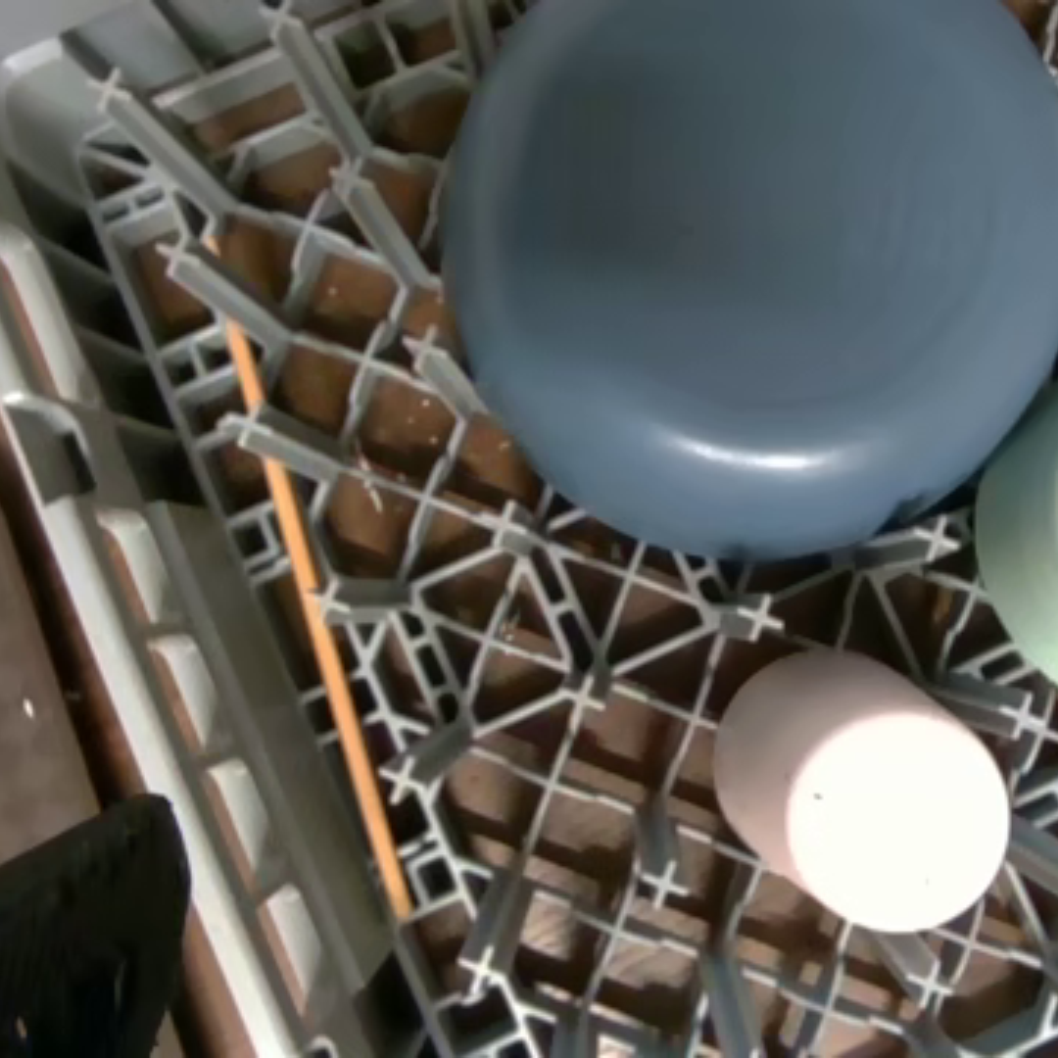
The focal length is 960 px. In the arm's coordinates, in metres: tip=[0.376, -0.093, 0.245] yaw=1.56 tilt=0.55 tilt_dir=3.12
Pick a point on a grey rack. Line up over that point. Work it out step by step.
Grey rack: at (621, 633)
Going straight down, the gripper lands at: (630, 707)
Offset right in the image ≈ -0.003 m
Offset up in the image ≈ 0.026 m
Image right, in the arm's axes = (cos(yaw), sin(yaw)) = (cos(1.56), sin(1.56)) = (0.011, 1.000)
Image up, in the arm's axes = (-sin(yaw), cos(yaw)) = (-1.000, 0.011)
Move = offset right × image right + offset up × image up = -0.003 × (0.011, 1.000) + 0.026 × (-1.000, 0.011) = (-0.026, -0.003) m
Goal = tip + move = (0.376, -0.093) + (-0.026, -0.003) = (0.350, -0.096) m
Distance to move = √((-0.026)² + (-0.003)²) = 0.026 m
Lined up before the move (within 0.02 m)? 0.026 ≥ 0.02, so no
